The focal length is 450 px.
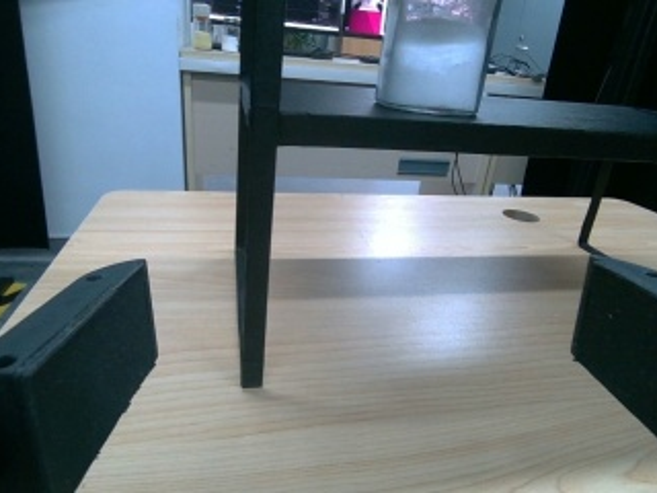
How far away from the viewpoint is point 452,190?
1892 mm

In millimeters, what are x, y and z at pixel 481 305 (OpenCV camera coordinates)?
(124, 47, 364)

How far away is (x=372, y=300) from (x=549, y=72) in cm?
153.1

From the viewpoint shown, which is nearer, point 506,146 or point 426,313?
point 506,146

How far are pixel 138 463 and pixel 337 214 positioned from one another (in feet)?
1.249

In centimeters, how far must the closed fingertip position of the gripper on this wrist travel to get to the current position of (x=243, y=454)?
14.1

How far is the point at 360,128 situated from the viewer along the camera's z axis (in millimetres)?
218

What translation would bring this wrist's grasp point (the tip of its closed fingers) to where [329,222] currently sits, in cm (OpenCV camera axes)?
(-0.6, -3.5, 40.0)

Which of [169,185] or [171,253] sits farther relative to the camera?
[169,185]

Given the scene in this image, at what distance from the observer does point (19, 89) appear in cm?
121.6

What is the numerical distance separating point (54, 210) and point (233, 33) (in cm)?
88.7

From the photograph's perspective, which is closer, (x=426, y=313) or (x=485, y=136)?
(x=485, y=136)

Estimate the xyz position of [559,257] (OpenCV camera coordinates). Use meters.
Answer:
(0.244, 0.012, 0.476)

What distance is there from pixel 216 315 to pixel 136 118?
138.3 centimetres

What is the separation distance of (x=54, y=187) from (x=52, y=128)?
204 mm

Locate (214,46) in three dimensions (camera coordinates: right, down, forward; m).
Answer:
(-0.400, -0.702, 1.545)

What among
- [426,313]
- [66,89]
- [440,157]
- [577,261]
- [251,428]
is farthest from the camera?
[440,157]

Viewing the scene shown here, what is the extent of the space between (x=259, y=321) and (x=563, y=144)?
7.41 inches

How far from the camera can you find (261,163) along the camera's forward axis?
0.651 ft

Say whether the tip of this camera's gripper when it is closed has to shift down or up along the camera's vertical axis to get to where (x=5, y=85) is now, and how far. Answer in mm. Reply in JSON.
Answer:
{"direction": "up", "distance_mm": 455}

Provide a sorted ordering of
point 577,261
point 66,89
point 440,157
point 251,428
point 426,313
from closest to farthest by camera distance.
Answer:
point 251,428
point 426,313
point 577,261
point 66,89
point 440,157

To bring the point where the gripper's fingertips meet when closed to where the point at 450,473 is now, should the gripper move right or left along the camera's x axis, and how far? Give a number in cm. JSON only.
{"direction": "right", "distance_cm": 5.1}

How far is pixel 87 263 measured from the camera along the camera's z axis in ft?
1.277

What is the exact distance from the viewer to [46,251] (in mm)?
1537

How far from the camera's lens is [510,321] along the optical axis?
1.129 ft

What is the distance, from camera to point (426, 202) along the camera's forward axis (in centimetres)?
62.8

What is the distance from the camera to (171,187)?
1605 millimetres
